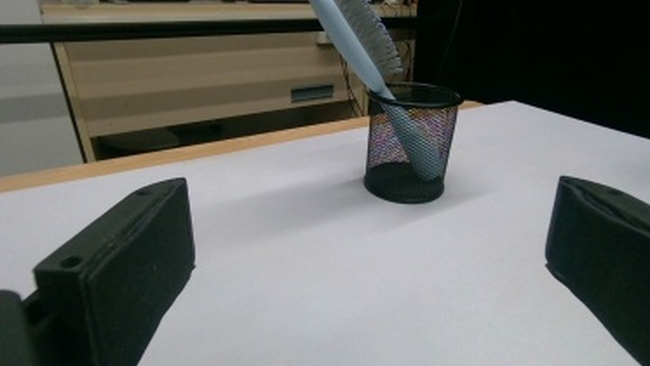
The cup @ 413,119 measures 7.5 cm across.
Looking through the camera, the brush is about 30.4 cm away.
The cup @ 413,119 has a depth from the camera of 32.4 cm.
